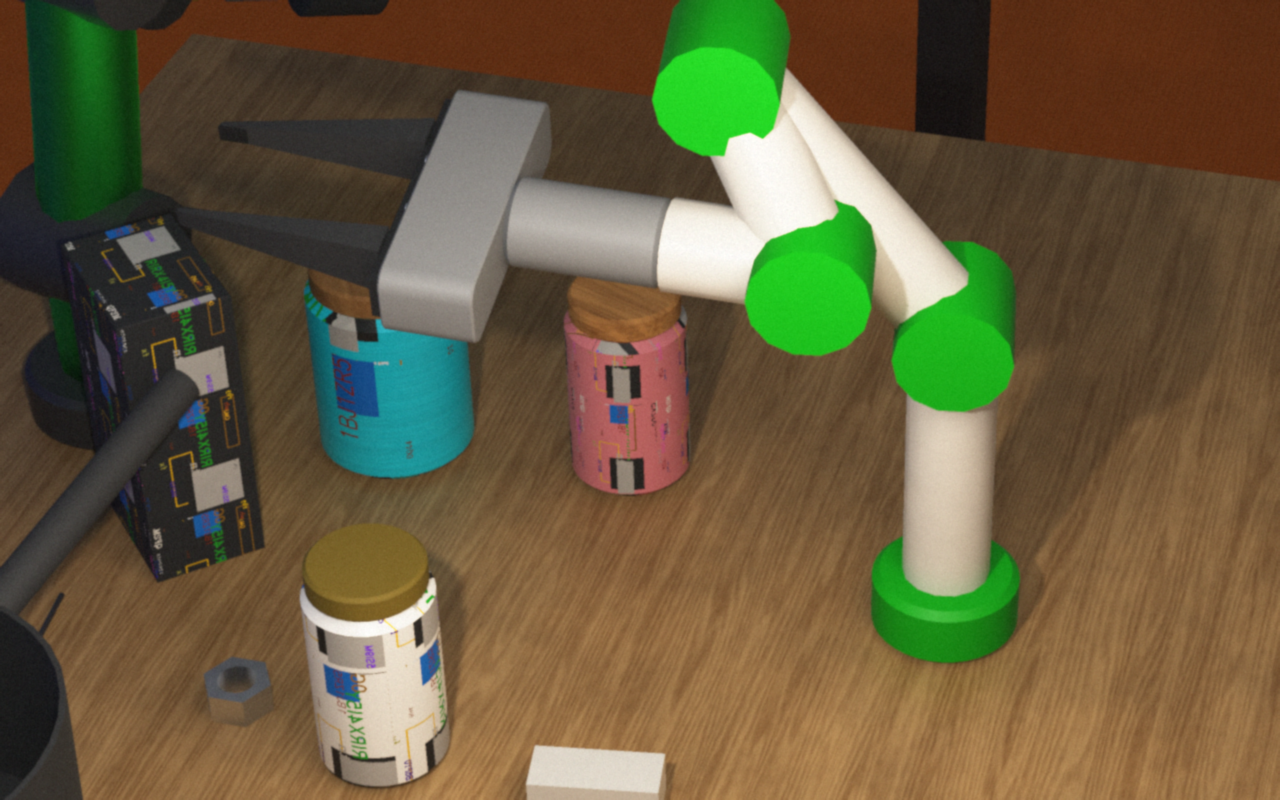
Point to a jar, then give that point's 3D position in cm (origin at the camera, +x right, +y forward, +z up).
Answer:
(374, 654), at (-12.7, 144.0, -12.2)

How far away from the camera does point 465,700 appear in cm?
154.9

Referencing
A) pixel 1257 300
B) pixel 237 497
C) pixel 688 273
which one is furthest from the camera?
pixel 1257 300

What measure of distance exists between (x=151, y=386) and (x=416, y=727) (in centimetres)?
23.7

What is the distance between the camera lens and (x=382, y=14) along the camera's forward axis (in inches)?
150.76

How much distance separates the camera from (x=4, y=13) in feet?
12.673

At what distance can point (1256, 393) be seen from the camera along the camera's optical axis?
174.1 centimetres

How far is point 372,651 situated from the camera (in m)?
1.439

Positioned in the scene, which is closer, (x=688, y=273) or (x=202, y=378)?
(x=688, y=273)

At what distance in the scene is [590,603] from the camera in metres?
1.608

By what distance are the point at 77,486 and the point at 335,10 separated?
0.560 m

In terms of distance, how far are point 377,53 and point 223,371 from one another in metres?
2.213

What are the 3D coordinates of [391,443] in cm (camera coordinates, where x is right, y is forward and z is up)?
(-13.9, 167.9, -2.4)

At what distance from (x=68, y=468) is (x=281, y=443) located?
0.122 metres

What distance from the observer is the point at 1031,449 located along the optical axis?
170.5 centimetres

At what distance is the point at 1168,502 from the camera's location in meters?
1.662

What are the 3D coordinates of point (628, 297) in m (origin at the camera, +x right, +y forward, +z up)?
(-0.006, 1.627, 0.055)

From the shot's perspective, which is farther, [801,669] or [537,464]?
[537,464]
